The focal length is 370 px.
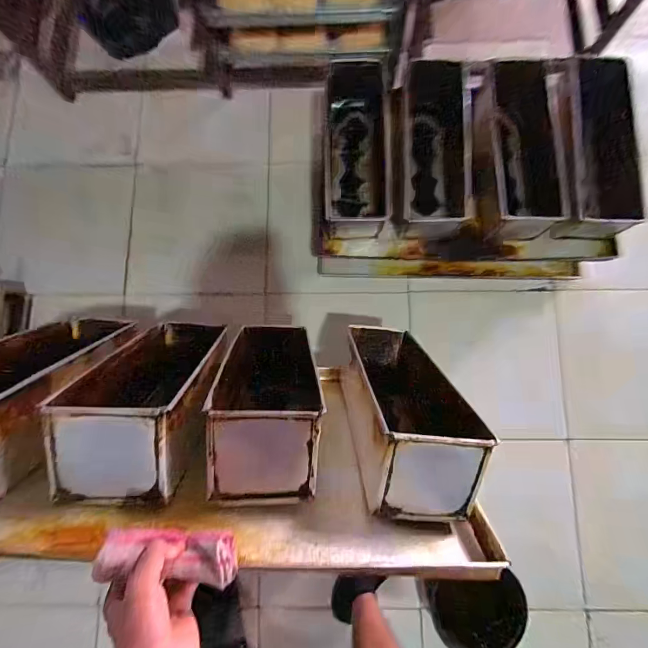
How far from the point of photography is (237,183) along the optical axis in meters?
1.273

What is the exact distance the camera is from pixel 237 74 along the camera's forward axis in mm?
1084

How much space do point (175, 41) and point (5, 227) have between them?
2.714 feet

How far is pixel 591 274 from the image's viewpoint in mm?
1003

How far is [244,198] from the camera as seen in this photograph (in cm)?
129.6

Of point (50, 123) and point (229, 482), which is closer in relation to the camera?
point (229, 482)

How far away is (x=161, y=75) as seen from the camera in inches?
52.18

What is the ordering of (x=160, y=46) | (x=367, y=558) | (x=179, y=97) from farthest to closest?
(x=160, y=46) → (x=179, y=97) → (x=367, y=558)

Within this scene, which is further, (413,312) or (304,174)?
(304,174)

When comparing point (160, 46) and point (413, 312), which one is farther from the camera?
point (160, 46)

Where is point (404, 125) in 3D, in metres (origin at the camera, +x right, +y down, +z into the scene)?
(0.190, -0.469, 0.874)

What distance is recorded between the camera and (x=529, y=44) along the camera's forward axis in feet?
3.726

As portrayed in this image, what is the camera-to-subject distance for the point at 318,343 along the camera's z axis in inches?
40.92

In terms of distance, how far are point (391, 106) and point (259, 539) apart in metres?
0.906

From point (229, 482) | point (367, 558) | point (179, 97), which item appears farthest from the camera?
point (179, 97)

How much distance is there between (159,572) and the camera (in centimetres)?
33.7

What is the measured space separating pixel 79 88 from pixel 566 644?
6.897 ft

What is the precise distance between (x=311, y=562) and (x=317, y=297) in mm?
706

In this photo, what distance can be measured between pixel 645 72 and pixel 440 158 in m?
0.831

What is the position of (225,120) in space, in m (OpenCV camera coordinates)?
(-0.313, -0.646, 1.178)

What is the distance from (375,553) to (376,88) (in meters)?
0.966

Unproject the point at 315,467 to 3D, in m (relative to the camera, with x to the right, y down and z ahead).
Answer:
(-0.010, 0.167, 0.432)

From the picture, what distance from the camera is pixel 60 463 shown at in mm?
412
